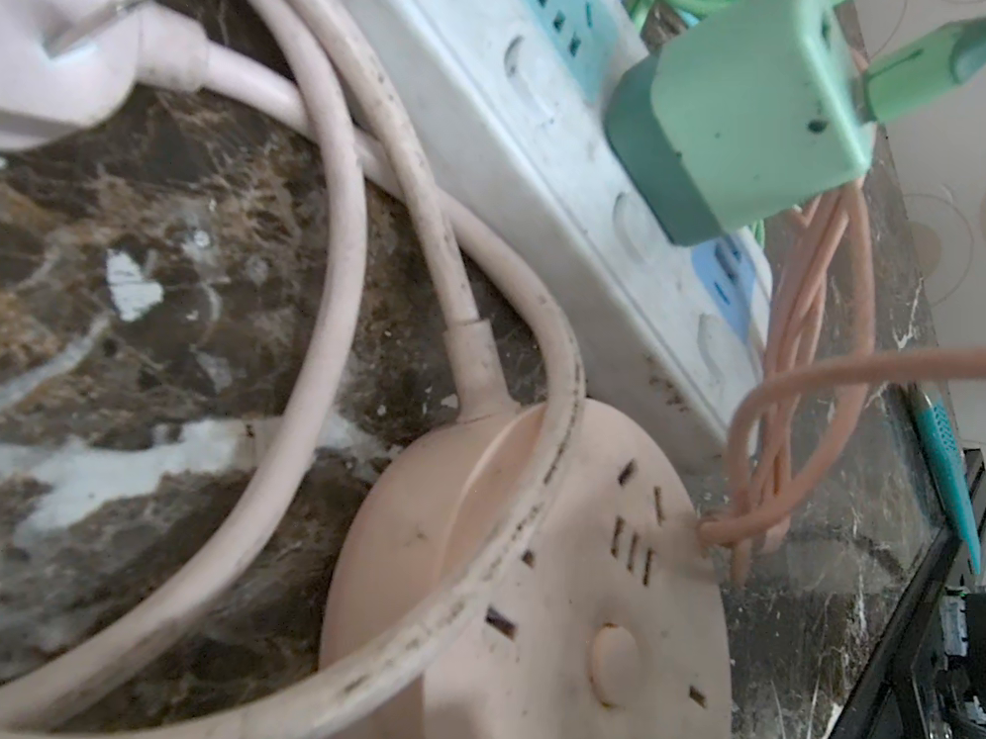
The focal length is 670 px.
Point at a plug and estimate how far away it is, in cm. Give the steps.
Position in the image: (737, 120)
Endpoints: (698, 24), (783, 210)
Apparent size = √((783 − 698)² + (210 − 24)²) = 205 px
Physical size ≈ 4.3 cm
Distance from the camera = focal length × physical size ÷ apparent size = 670 × 4.3 ÷ 205 = 14.1 cm
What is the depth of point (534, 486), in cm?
10.8
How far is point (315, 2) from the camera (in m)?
0.12
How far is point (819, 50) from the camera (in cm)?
13.1
